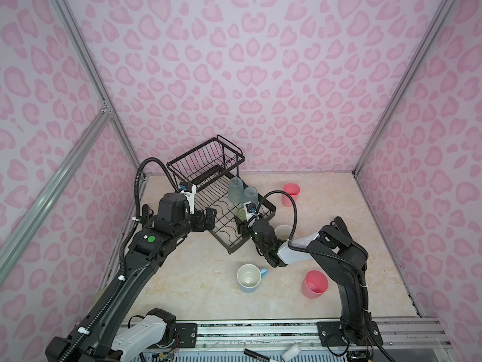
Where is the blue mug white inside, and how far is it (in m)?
(249, 276), 0.876 m
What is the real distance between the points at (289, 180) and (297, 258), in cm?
60.2
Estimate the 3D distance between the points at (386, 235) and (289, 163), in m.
0.573
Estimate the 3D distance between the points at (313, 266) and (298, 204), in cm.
30.7
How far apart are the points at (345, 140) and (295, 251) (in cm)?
73.2
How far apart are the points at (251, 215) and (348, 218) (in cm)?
52.8
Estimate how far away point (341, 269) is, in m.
0.509
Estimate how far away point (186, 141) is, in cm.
111.0
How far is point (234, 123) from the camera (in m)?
1.042
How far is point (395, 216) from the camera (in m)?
0.987
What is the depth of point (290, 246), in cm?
67.2
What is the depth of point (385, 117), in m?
0.987
